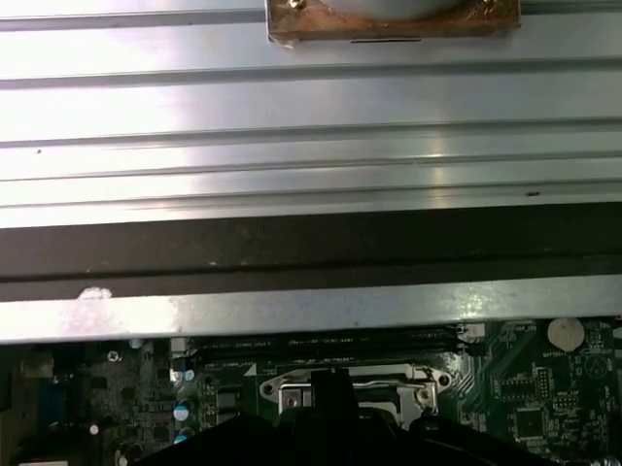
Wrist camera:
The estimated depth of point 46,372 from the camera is 0.18 m.
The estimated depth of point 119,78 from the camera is 0.24 m.
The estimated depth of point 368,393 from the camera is 0.20 m.
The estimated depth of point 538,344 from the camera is 0.21 m.
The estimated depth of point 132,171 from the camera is 0.24 m.
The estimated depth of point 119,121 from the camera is 0.24 m.
